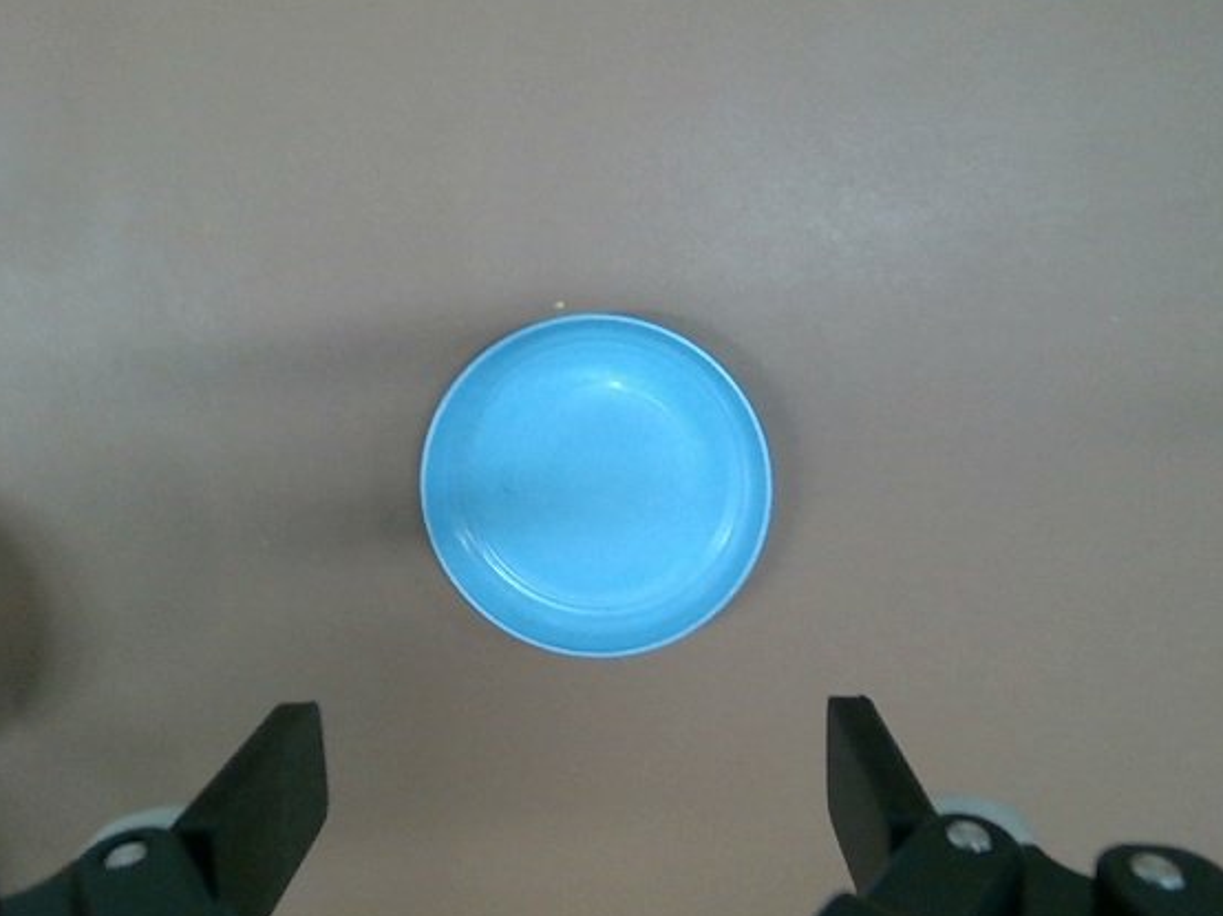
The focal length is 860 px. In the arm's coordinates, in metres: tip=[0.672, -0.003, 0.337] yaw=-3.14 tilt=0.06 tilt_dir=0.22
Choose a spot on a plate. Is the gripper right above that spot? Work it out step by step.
Plate: at (599, 486)
Where the gripper would land: (642, 431)
Offset right in the image: about -0.026 m
Offset up in the image: about -0.032 m
Image right, in the arm's axes = (cos(yaw), sin(yaw)) = (cos(-3.14), sin(-3.14)) = (-1.000, -0.002)
Image up, in the arm's axes = (-sin(yaw), cos(yaw)) = (0.002, -1.000)
Move = offset right * image right + offset up * image up = -0.026 * (-1.000, -0.002) + (-0.032) * (0.002, -1.000) = (0.026, 0.032) m
Goal = tip + move = (0.672, -0.003) + (0.026, 0.032) = (0.698, 0.029) m
Distance to move = sqrt(0.026^2 + 0.032^2) = 0.041 m
Lined up (within 0.02 m)? 0.041 >= 0.02, so no
